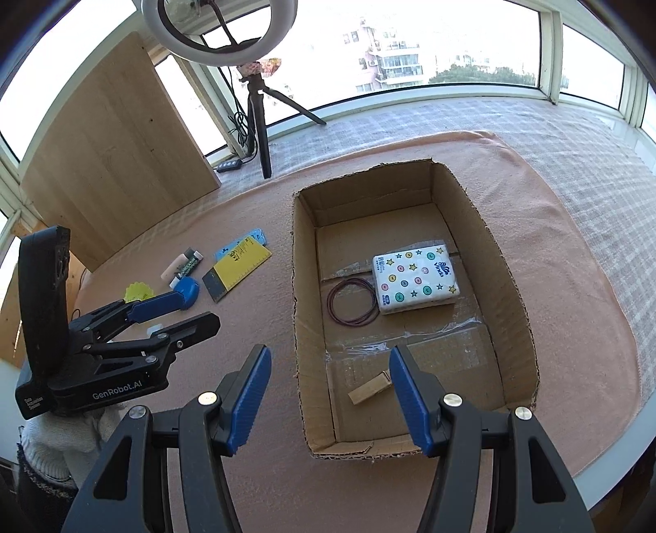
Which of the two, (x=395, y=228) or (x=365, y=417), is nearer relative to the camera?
(x=365, y=417)

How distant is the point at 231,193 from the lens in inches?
15.87

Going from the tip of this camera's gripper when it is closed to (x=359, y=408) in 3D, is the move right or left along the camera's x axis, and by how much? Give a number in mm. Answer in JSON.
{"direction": "right", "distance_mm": 24}

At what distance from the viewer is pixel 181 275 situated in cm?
31.8

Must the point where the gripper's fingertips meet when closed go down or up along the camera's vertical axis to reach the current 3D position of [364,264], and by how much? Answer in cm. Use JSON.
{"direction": "up", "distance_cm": 5.6}

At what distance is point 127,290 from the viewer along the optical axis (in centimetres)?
29.1

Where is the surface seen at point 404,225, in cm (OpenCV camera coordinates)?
(8.1, -6.4, 25.9)

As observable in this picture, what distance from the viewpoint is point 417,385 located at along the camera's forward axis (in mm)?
79

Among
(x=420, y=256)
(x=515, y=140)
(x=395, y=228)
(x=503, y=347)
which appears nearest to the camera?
(x=503, y=347)

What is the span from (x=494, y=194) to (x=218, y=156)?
0.535 metres

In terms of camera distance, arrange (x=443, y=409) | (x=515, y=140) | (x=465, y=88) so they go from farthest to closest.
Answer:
(x=465, y=88)
(x=515, y=140)
(x=443, y=409)

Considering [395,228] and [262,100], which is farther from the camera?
[262,100]

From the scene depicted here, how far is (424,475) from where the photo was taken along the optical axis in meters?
0.149

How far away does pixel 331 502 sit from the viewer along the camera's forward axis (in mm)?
156

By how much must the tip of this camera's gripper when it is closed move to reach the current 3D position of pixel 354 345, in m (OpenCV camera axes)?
(0.021, 0.016, 0.085)

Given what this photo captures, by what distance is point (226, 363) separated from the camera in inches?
9.68

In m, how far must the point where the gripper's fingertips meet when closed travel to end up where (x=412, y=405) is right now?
0.060

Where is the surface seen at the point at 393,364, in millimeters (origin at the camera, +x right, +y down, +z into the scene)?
(27, 33, 100)

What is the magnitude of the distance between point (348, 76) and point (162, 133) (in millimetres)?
446

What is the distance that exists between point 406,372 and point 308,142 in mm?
451

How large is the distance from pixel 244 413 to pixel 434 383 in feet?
0.215

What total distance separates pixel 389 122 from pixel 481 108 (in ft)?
0.727

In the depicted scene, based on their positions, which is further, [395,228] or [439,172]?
[395,228]

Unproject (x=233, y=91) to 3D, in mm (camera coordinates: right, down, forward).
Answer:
(-180, -366, 350)

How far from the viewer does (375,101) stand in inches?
16.83

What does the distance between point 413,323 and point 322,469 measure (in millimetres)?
150

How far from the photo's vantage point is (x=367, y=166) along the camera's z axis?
13.12 inches
